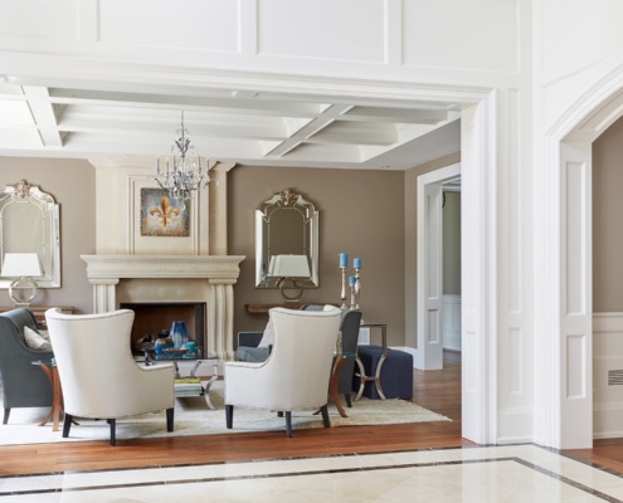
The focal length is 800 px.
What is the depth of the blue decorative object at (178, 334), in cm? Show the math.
Endpoints: (176, 321), (180, 348)
Physical size ≈ 26.1 cm
Apparent size = √((180 − 176)² + (348 − 321)²) = 27 px
Depth = focal length × physical size ÷ apparent size = 800 × 26.1 ÷ 27 = 773.3 cm
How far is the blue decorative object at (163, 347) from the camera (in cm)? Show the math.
Endpoints: (153, 346), (172, 346)
Physical size ≈ 18.0 cm
Apparent size = 172 − 153 = 19 px
Depth = focal length × physical size ÷ apparent size = 800 × 18.0 ÷ 19 = 757.9 cm
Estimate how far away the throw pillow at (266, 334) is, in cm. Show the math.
Endpoints: (271, 318), (259, 348)
Physical size ≈ 30.7 cm
Apparent size = √((271 − 259)² + (348 − 318)²) = 32 px
Depth = focal length × physical size ÷ apparent size = 800 × 30.7 ÷ 32 = 767.5 cm
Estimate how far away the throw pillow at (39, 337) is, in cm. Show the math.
Endpoints: (24, 326), (51, 350)
Physical size ≈ 29.6 cm
Apparent size = √((51 − 24)² + (350 − 326)²) = 36 px
Depth = focal length × physical size ÷ apparent size = 800 × 29.6 ÷ 36 = 657.8 cm
